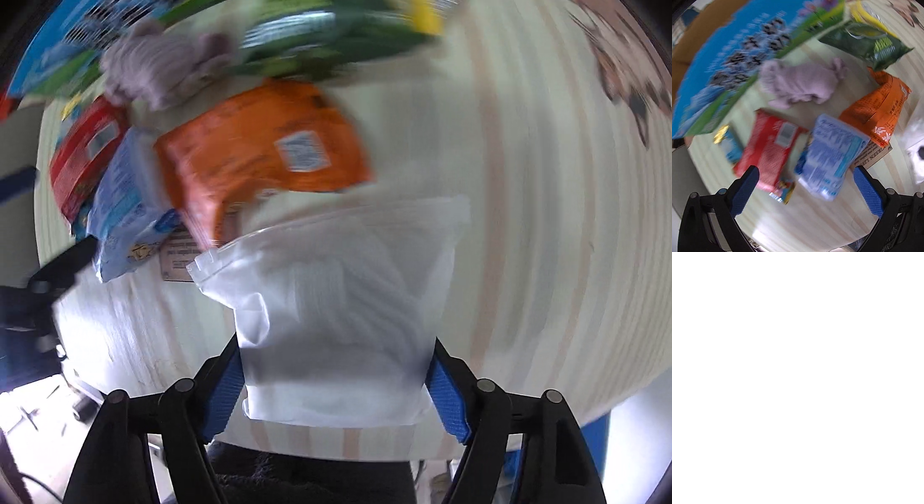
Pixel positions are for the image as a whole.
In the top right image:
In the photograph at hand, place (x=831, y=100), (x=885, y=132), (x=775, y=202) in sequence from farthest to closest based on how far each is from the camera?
(x=775, y=202) > (x=831, y=100) > (x=885, y=132)

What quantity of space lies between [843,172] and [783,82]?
0.390 feet

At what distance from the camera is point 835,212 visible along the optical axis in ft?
0.515

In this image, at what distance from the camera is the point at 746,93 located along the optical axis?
17.7cm

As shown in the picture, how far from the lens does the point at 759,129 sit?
14.5cm

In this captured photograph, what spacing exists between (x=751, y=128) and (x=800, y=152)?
8.5 cm

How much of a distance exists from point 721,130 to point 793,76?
0.151 m

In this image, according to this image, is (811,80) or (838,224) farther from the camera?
(838,224)

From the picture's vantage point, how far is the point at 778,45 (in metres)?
0.127

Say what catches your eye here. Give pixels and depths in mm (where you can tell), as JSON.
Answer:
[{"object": "light blue pack", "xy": [830, 157], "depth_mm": 119}, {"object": "small blue pack", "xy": [731, 143], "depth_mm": 172}, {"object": "green bag", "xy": [867, 44], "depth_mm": 96}, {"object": "pale wooden table", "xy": [805, 219], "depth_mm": 169}, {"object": "lilac knitted cloth", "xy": [803, 83], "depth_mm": 126}, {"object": "cardboard carton", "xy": [678, 58]}]

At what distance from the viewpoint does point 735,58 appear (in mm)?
101

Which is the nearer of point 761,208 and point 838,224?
point 838,224

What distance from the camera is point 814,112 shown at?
156 mm

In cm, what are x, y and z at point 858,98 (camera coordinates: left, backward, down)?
(-8.0, -14.1, -3.7)

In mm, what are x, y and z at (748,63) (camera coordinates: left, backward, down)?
(62, -124, -78)

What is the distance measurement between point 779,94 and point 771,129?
0.043 metres

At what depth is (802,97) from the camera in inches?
5.32

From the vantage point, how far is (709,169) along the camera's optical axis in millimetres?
216
